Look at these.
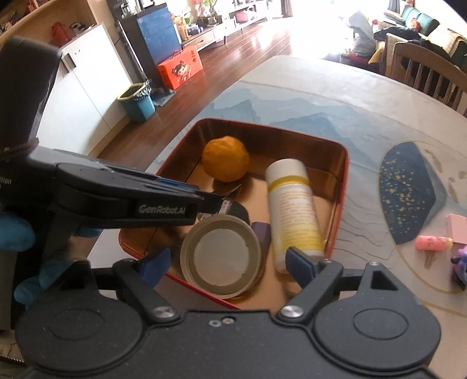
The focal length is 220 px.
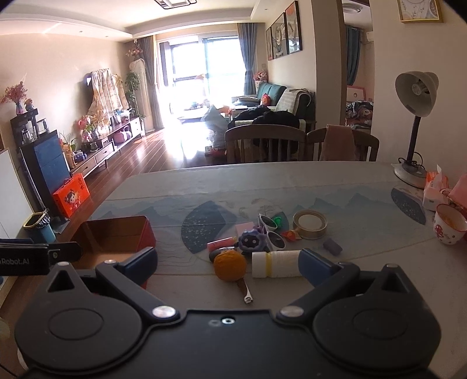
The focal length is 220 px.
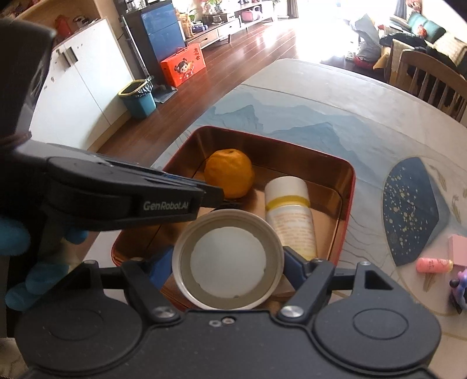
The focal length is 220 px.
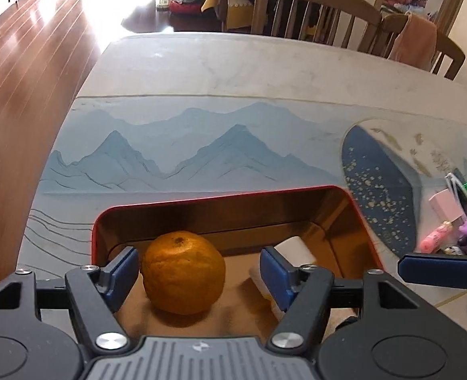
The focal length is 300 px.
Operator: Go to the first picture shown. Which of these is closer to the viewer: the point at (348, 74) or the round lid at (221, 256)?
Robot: the round lid at (221, 256)
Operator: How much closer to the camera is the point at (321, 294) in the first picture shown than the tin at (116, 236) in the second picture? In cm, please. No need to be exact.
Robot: 38 centimetres
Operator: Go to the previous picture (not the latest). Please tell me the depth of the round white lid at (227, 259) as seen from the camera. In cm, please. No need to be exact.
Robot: 13 centimetres
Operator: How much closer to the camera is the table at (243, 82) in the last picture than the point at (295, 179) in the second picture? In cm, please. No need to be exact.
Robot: 25 centimetres
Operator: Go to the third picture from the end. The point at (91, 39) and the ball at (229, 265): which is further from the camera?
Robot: the point at (91, 39)
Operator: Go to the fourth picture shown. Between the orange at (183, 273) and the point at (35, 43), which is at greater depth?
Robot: the point at (35, 43)
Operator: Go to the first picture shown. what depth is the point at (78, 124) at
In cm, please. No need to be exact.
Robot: 134 centimetres
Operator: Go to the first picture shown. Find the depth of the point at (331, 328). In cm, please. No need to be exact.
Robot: 5 centimetres
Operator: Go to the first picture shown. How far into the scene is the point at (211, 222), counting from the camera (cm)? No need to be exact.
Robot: 20 centimetres
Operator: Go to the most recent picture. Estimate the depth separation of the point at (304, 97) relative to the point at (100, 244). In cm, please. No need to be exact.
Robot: 22 centimetres
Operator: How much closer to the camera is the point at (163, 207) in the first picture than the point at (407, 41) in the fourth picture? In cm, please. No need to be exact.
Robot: 76 centimetres
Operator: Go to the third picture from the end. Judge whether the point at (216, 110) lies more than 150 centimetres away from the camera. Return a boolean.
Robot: true
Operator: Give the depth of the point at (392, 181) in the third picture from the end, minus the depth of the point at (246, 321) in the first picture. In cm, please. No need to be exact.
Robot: 54 centimetres
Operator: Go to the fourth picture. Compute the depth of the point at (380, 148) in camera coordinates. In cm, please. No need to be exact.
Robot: 36 centimetres
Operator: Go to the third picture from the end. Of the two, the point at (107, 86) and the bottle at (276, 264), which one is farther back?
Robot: the point at (107, 86)
